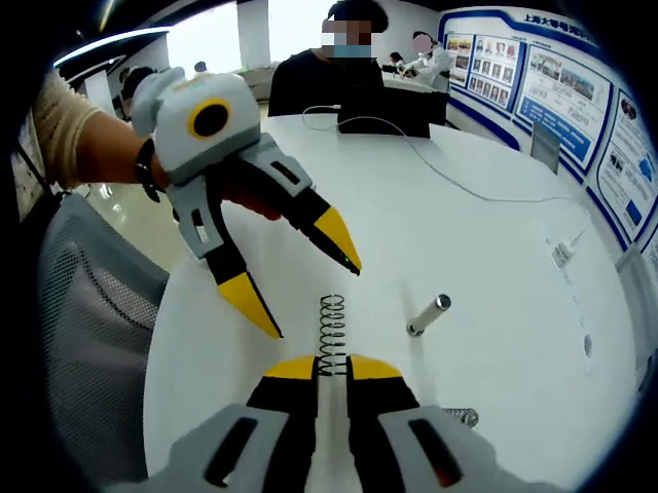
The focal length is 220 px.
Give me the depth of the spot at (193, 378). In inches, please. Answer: approximately 5.4 in
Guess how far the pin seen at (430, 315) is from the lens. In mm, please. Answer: approximately 141 mm
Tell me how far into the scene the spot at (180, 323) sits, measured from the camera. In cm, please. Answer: approximately 16.8 cm
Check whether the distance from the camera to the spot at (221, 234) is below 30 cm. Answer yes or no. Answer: yes
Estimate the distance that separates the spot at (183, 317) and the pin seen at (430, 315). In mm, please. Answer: approximately 223 mm
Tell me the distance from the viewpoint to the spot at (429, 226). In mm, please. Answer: approximately 254 mm
